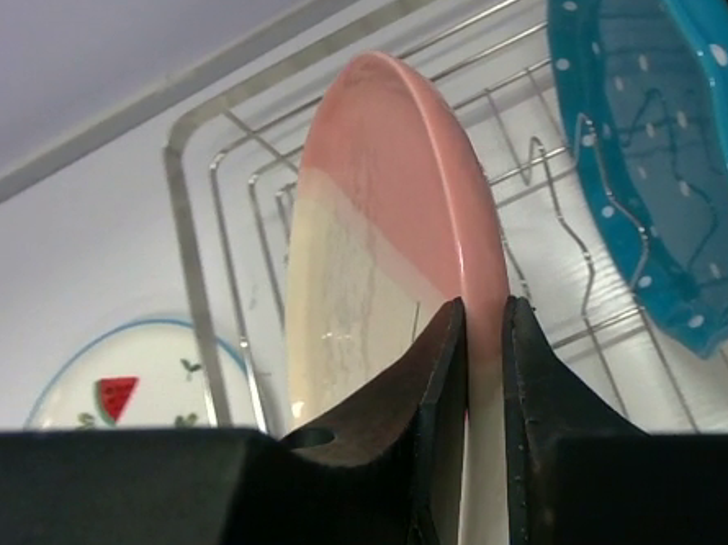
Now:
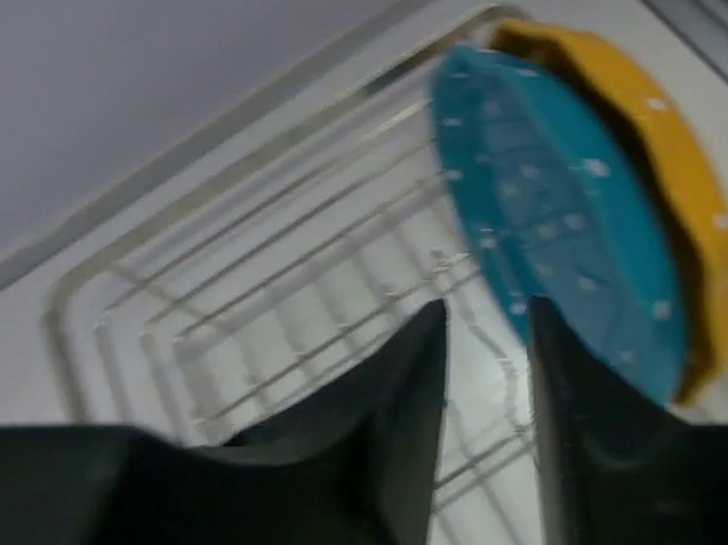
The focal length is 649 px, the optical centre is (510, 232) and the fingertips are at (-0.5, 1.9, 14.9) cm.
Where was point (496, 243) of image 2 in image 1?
[595, 141]
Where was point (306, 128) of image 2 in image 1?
out of view
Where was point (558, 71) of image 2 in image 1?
out of view
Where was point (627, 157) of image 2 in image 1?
out of view
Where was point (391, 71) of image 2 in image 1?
out of view
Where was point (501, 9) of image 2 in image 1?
out of view
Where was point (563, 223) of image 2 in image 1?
[671, 120]
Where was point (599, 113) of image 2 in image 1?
out of view
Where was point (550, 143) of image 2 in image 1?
[674, 21]
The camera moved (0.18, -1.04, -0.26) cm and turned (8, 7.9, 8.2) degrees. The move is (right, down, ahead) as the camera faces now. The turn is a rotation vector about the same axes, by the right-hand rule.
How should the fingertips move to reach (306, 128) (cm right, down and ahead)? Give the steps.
Same point in image 1: out of view, so can't triangulate
Estimated depth ≈ 35.5 cm
Right of the camera = (x − centre x) × depth ÷ focal length = (306 − 510) × 35.5 ÷ 649 = -11.2 cm
Down from the camera = (y − centre y) × depth ÷ focal length = (128 − 232) × 35.5 ÷ 649 = -5.7 cm
From the fingertips = (right, down, depth) − fingertips = (-11.2, -5.7, 35.5) − (-0.5, 1.9, 14.9) = (-10.7, -7.6, 20.6) cm
Is that point where the fingertips would close? no
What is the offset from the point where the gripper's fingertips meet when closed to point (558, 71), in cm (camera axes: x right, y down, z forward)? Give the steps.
Same point in image 1: out of view, so can't triangulate
Estimated depth ≈ 25.7 cm
Right of the camera = (x − centre x) × depth ÷ focal length = (558 − 510) × 25.7 ÷ 649 = 1.9 cm
Down from the camera = (y − centre y) × depth ÷ focal length = (71 − 232) × 25.7 ÷ 649 = -6.4 cm
From the fingertips = (right, down, depth) − fingertips = (1.9, -6.4, 25.7) − (-0.5, 1.9, 14.9) = (2.4, -8.3, 10.8) cm
Is that point where the fingertips would close? no
